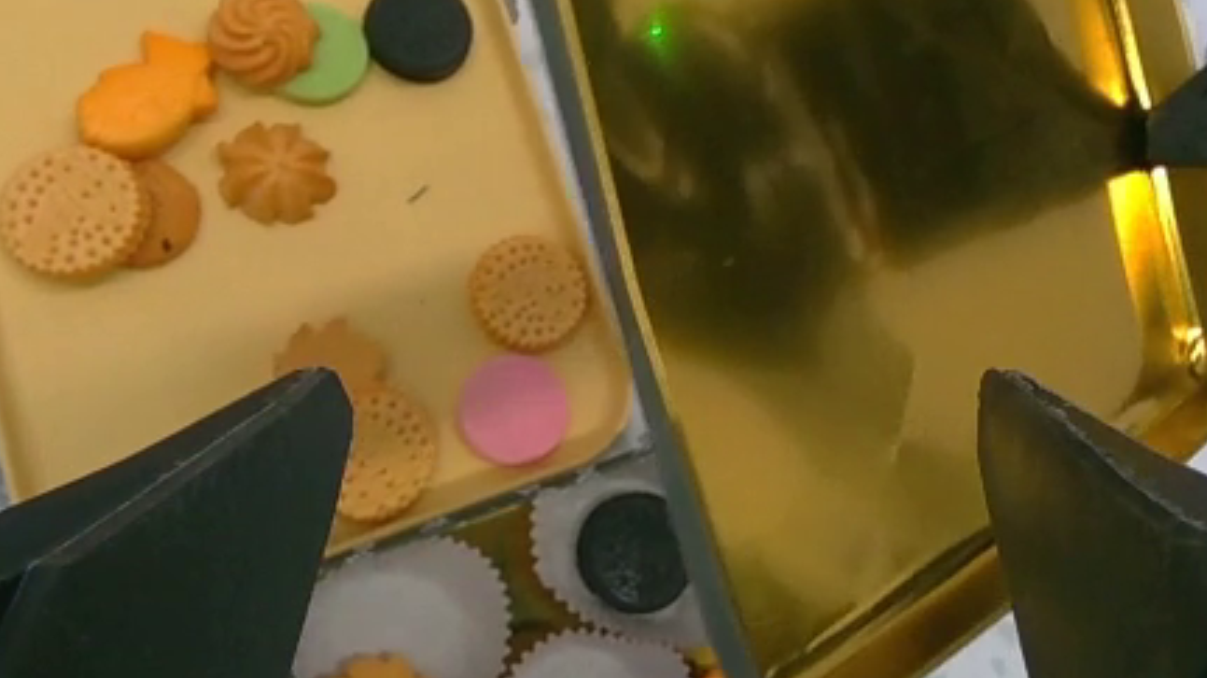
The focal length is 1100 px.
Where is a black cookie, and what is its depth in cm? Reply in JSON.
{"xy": [628, 556], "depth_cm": 42.0}
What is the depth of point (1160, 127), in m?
0.262
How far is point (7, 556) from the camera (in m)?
0.084
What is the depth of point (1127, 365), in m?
0.259
